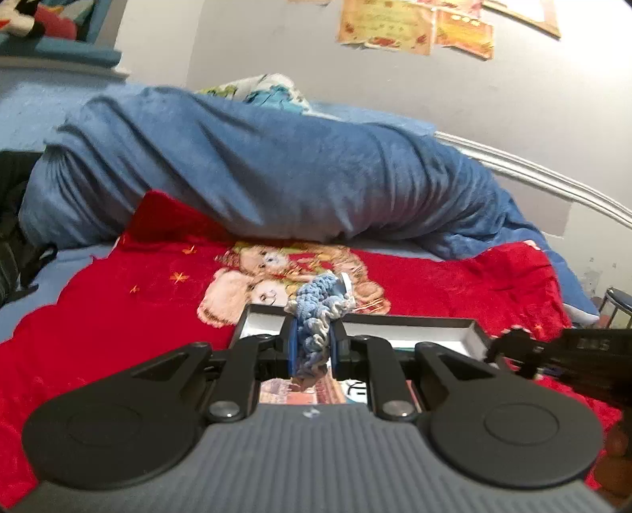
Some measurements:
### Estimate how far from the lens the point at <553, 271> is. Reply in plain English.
The depth of the point at <553, 271> is 53.3 cm.

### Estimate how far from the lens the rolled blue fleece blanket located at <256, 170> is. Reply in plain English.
The depth of the rolled blue fleece blanket located at <256, 170> is 53.2 cm.

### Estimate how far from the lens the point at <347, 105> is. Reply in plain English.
The depth of the point at <347, 105> is 105.5 cm.

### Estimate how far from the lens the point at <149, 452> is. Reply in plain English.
The depth of the point at <149, 452> is 4.1 cm.

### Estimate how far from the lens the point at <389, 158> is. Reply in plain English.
The depth of the point at <389, 158> is 58.1 cm.

